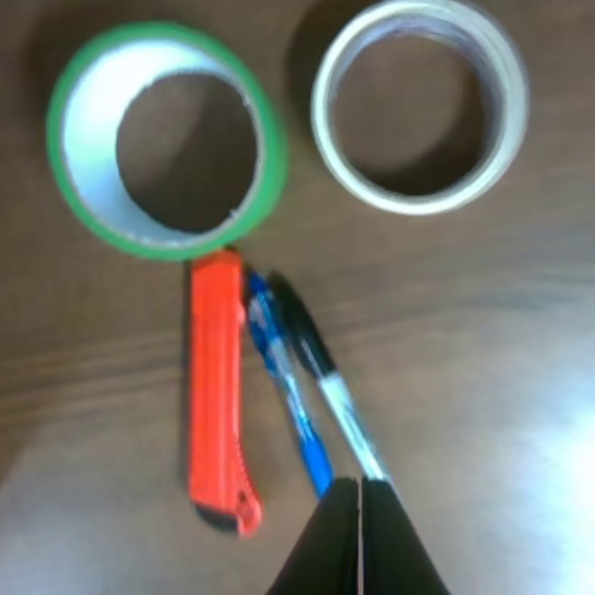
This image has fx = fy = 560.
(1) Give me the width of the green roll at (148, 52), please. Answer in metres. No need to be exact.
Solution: 0.09 metres.
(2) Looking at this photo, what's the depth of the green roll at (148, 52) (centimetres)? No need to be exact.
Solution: 22 centimetres.
